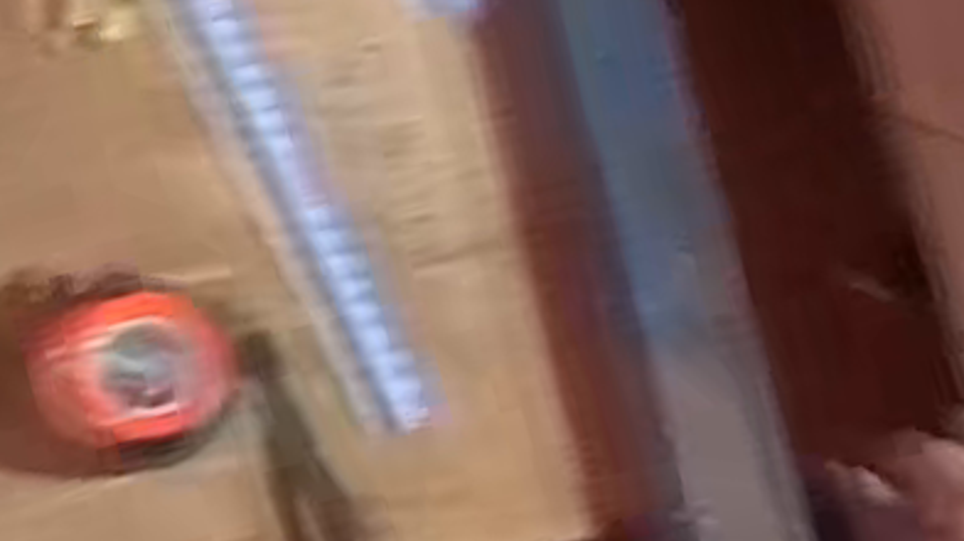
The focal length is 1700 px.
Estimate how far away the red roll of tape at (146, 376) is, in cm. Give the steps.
Opposite edges: (26, 373), (240, 373)
Physical size ≈ 7.2 cm
Size in pixels = 240 - 26 = 214 px
Distance from the camera = focal length × physical size / size in pixels = 1700 × 7.2 / 214 = 57.2 cm
